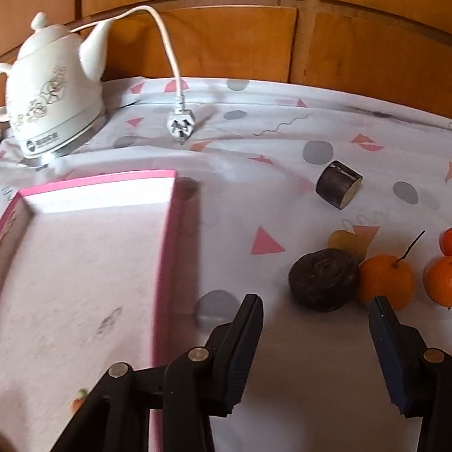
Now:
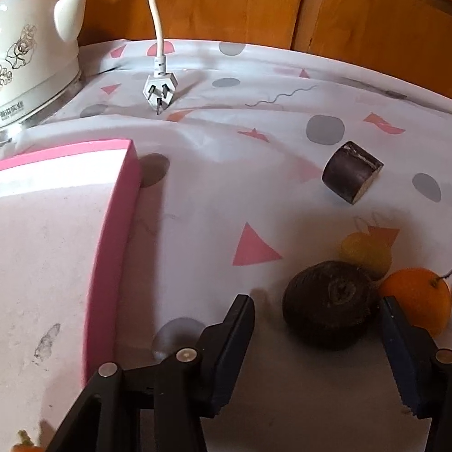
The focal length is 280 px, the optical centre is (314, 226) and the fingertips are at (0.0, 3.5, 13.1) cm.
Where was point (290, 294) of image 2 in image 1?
[292, 271]
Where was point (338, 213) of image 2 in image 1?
[328, 216]
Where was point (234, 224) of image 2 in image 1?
[250, 226]
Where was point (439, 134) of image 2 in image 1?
[421, 146]
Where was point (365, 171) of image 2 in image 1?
[347, 183]
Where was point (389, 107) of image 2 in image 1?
[375, 127]
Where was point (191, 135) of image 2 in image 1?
[212, 162]
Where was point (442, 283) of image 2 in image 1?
[401, 263]
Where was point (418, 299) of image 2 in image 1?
[385, 279]
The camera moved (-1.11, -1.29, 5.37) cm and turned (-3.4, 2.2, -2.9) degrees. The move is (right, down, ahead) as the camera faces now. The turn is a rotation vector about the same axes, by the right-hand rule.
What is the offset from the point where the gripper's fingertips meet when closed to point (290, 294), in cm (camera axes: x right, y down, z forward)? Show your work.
In image 1: (292, 271)
Lens distortion: small
Without the rotation = (292, 271) rotated by (3.4, -2.2, 2.9) degrees = (280, 253)
Parallax in y = 253 - 294 = -41 px
Pixels from centre = 253 - 226 = 27 px
Depth = (focal length * move down - pixels from centre * move ahead) / parallax = (280 * (-1.29) - 27 * 5.37) / (-41) = (-361.2 - 144.99) / (-41) = -506.19 / (-41) = 12.3 cm
Right of the camera = (x - centre x) * depth / focal length = (290 - 314) * 12.3 / 280 = -1.1 cm
Down from the camera = (y - centre y) * depth / focal length = (294 - 226) * 12.3 / 280 = 3.0 cm
From the fingertips = (right, down, depth) - fingertips = (-1.1, 3.0, 12.3) - (0.0, 3.5, 13.1) = (-1.1, -0.5, -0.8) cm
Would the fingertips close on that exact spot? yes
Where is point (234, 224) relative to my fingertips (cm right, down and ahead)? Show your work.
In image 1: (250, 226)
Lens distortion: small
Without the rotation = (250, 226) rotated by (3.4, -2.2, 2.9) degrees = (239, 206)
Parallax in y = 206 - 224 = -18 px
Pixels from centre = 206 - 226 = -20 px
Depth = (focal length * move down - pixels from centre * move ahead) / parallax = (280 * (-1.29) - (-20) * 5.37) / (-18) = (-361.2 - (-107.4)) / (-18) = -253.8 / (-18) = 14.1 cm
Right of the camera ~ -4.2 cm
Down from the camera ~ -0.1 cm
From the fingertips = (right, down, depth) - fingertips = (-4.2, -0.1, 14.1) - (0.0, 3.5, 13.1) = (-4.2, -3.6, 1.0) cm
Would the fingertips close on that exact spot? no
